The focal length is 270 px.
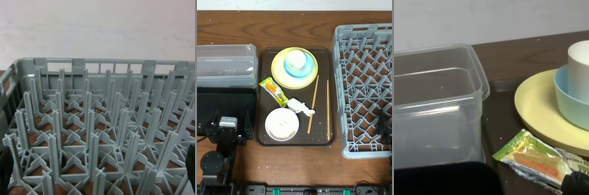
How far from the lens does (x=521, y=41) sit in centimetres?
62.3

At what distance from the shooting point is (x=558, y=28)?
2.113 feet

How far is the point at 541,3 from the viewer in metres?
0.60

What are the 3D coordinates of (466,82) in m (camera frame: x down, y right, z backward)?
(-0.020, -0.035, -0.363)

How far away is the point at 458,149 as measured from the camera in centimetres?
29.9

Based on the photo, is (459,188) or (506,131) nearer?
(459,188)

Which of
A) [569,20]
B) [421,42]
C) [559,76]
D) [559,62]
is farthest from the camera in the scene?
[569,20]

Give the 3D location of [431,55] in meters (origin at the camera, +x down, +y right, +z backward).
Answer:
(-0.056, -0.080, -0.351)

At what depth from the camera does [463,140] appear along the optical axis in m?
0.29

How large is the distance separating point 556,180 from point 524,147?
50mm

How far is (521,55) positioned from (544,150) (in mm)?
284

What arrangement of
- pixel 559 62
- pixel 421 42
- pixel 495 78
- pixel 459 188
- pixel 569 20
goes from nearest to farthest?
1. pixel 459 188
2. pixel 495 78
3. pixel 559 62
4. pixel 421 42
5. pixel 569 20

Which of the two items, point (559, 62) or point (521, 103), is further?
point (559, 62)

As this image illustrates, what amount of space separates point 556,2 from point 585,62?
295 millimetres

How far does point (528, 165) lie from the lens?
0.30m

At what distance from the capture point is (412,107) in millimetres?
241

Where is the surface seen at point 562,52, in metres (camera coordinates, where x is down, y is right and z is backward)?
(-0.088, 0.136, -0.565)

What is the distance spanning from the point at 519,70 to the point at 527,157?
22.9 cm

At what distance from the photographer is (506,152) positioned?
32.0 cm

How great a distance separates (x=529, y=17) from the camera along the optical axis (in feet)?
2.02

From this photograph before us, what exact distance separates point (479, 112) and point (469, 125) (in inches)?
0.73

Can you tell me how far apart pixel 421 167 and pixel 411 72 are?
0.15m
